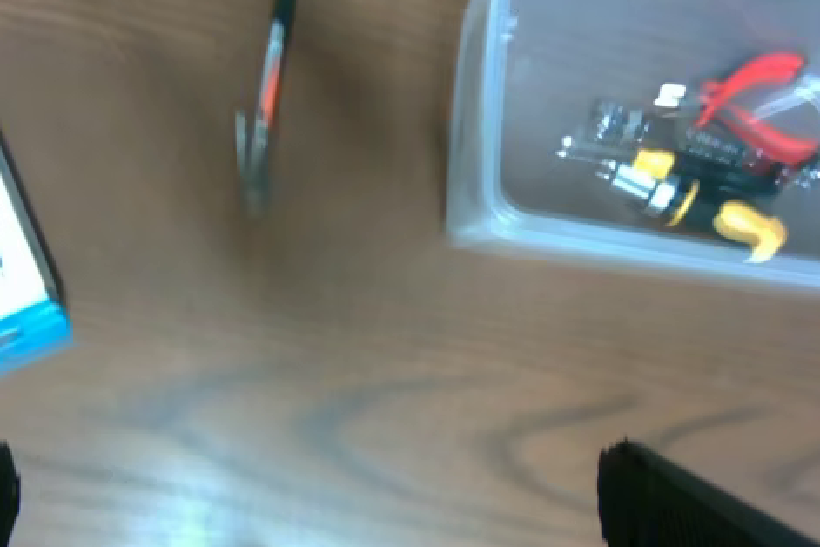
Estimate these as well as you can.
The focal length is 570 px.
(1) Starting from the middle of the photo, should the arm slide right or left to touch the container at (592, 25)?
Solution: Right.
(2) To spot the yellow handle at (744, 225) near the beginning of an edge-to-edge sweep of the photo, should the sweep begin at the right or left edge?
Solution: Right.
